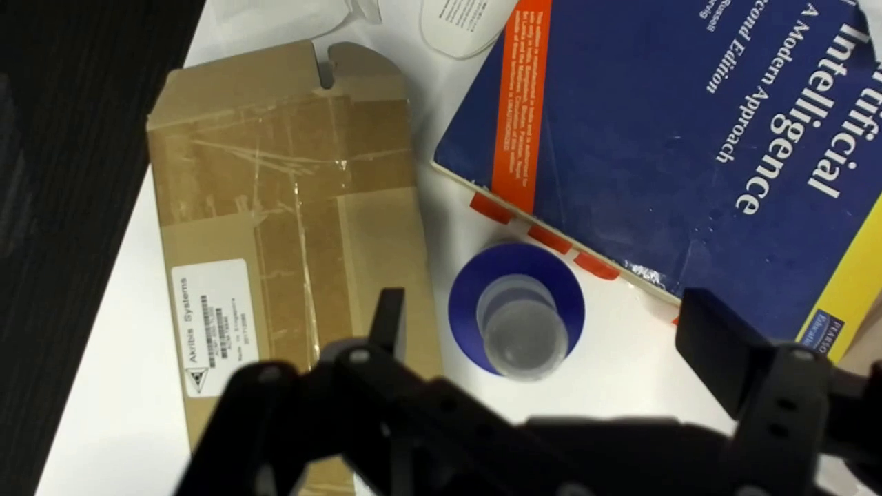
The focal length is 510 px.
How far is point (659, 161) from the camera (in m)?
0.274
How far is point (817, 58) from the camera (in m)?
0.266
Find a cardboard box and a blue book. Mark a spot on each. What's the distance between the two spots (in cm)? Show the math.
Cardboard box: at (283, 157), depth: about 27.3 cm
Blue book: at (665, 125), depth: about 27.4 cm
Gap in the image plane: about 20.7 cm
Depth gap = 27.4 - 27.3 = 0.1 cm
Total distance = sqrt(gap in the image plane^2 + depth gap^2) = sqrt(20.7^2 + 0.1^2) = 20.7 cm
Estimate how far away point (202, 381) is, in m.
0.290
